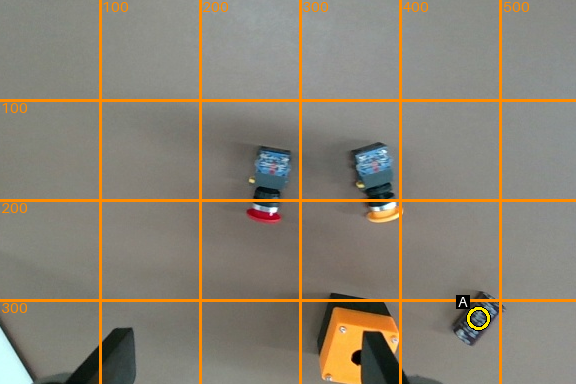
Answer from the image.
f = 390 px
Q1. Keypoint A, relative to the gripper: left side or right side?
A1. right

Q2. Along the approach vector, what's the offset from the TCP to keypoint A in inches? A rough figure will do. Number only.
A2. 11

